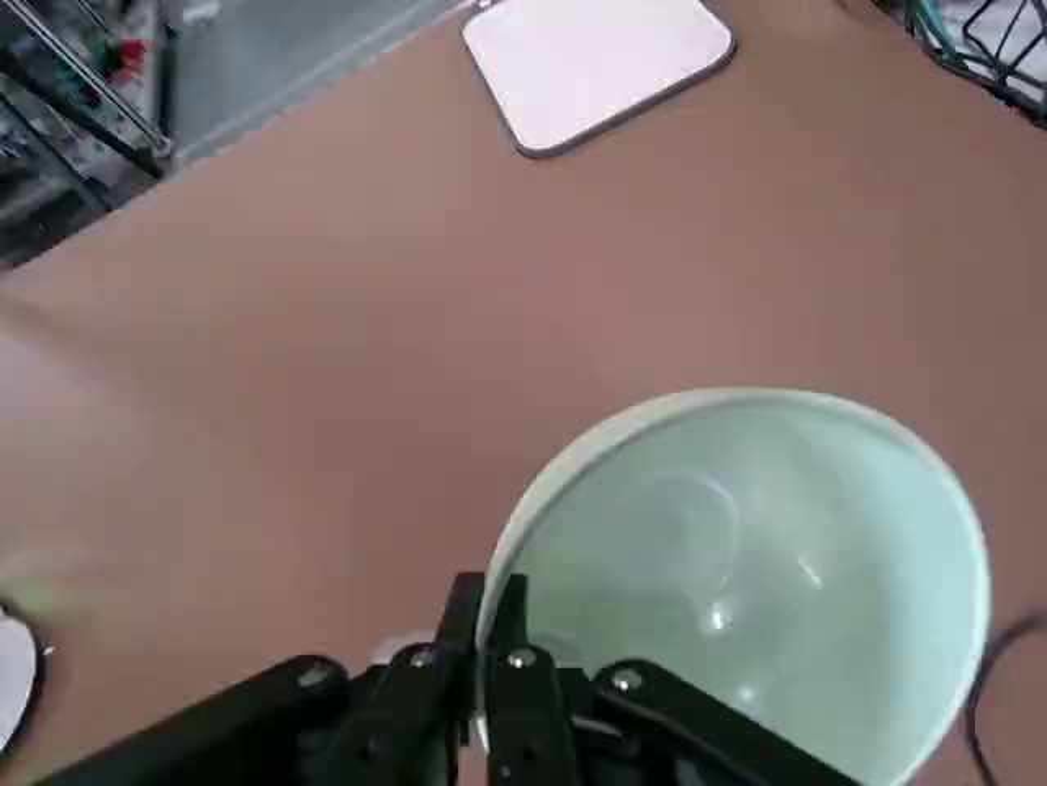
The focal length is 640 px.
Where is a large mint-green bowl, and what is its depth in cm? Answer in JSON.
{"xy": [772, 544], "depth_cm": 17.7}
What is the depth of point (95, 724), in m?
0.514
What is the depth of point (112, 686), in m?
0.526
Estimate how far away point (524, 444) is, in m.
0.498
